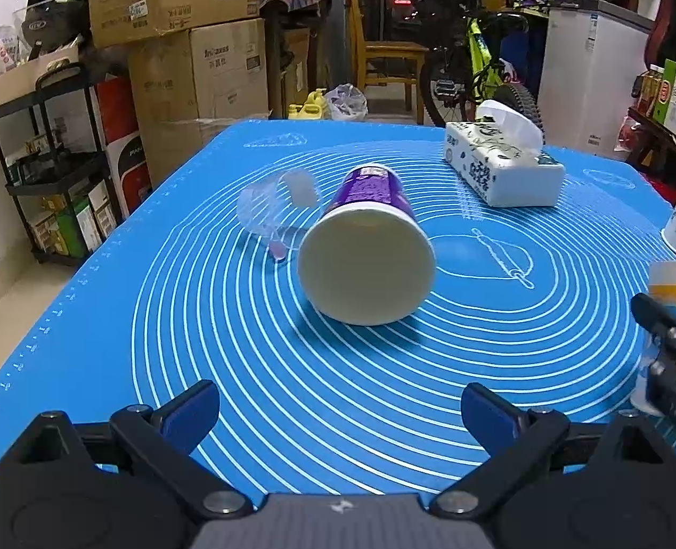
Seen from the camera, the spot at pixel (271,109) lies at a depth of 129 cm.
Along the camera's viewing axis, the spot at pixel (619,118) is 113 cm out.
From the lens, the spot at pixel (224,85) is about 99 cm away.
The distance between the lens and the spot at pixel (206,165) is 47 cm.
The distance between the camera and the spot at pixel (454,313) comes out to 26 cm.
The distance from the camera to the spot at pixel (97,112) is 89 cm.
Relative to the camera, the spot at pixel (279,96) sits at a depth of 139 cm.
